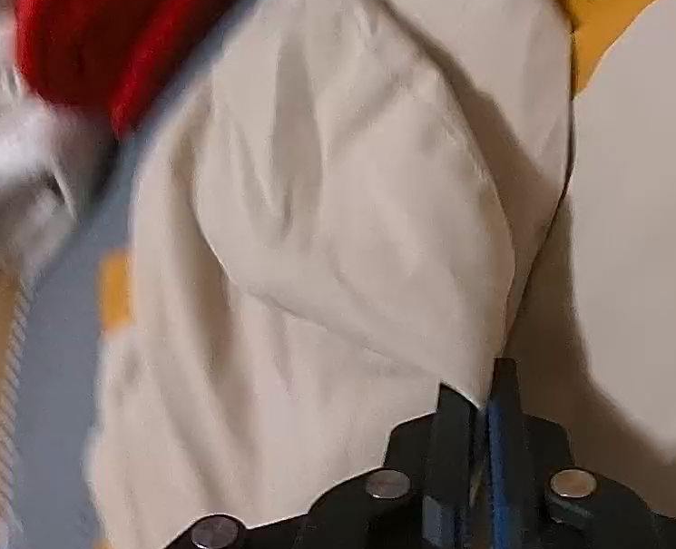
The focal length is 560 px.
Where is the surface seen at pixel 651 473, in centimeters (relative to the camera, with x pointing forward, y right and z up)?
(10.7, 6.8, -4.7)

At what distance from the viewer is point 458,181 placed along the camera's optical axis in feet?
0.438

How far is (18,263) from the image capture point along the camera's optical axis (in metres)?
1.004

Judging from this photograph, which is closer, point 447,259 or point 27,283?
point 447,259

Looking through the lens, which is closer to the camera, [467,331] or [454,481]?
[454,481]

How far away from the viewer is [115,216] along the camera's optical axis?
26.51 inches

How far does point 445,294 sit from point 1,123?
32.62 inches

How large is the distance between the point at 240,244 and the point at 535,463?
13.3cm

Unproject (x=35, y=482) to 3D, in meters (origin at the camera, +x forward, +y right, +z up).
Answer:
(0.713, -0.471, -0.311)

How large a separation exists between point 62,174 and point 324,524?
0.751 metres

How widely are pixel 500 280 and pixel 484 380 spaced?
0.025 metres

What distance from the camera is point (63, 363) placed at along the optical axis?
2.274 feet

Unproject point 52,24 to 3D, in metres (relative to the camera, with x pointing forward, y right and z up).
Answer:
(0.520, -0.335, 0.258)

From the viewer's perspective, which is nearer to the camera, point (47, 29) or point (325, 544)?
point (325, 544)

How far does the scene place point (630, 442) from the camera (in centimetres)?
11.2

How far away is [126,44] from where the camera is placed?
58.6 cm

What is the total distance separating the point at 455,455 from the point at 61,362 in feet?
2.454

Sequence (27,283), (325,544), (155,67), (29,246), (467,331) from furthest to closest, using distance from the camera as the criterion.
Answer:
(27,283) > (29,246) > (155,67) > (467,331) > (325,544)

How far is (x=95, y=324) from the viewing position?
604 mm

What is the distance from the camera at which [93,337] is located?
1.971 feet

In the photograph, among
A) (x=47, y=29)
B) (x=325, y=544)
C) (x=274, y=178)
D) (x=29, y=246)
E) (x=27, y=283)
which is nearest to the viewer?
(x=325, y=544)

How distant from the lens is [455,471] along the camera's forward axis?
0.084 metres
